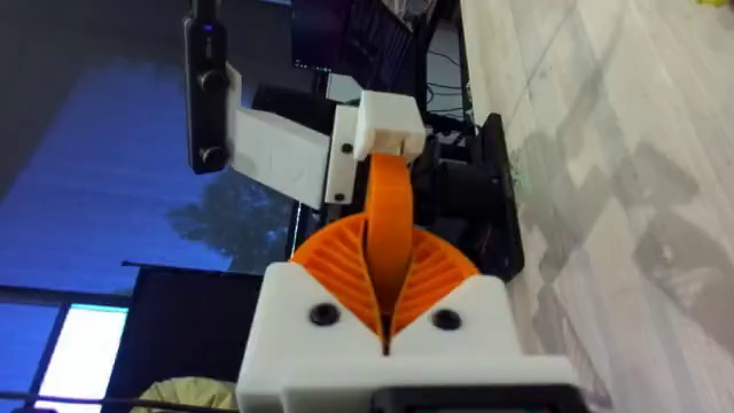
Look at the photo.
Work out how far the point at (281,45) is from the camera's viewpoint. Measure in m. Its depth is about 3.07 m.
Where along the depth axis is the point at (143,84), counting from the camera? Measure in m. It's about 2.65 m away.
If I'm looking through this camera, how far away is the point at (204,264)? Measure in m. Roughly 2.22 m.
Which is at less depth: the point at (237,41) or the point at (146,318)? The nearer one is the point at (146,318).
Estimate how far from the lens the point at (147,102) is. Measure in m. I'd estimate 2.60 m.
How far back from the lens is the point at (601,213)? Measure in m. 0.30 m, roughly.
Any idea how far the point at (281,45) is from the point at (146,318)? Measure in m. 2.11 m
